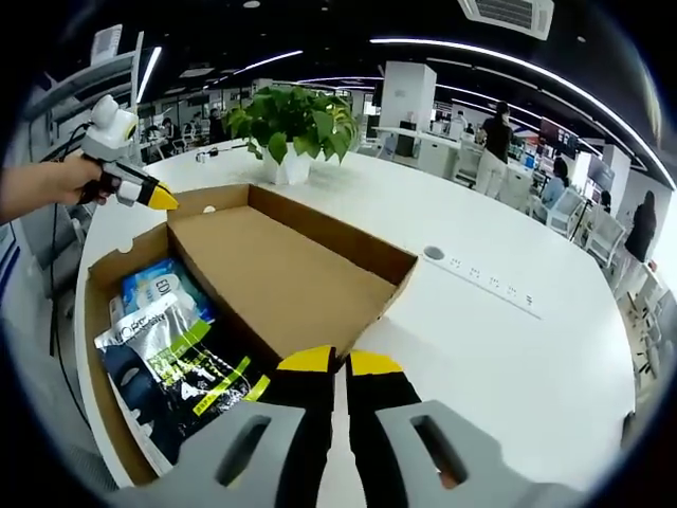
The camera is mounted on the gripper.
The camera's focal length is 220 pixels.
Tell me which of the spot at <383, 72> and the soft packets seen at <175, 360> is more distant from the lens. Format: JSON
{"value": "spot at <383, 72>"}
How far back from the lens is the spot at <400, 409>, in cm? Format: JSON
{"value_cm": 5.7}
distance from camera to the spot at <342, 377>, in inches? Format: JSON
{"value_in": 7.8}
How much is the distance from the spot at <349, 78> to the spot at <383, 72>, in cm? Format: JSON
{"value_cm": 104.9}
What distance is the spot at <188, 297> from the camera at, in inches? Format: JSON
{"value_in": 8.1}
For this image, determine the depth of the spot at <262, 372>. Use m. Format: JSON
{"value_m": 0.151}
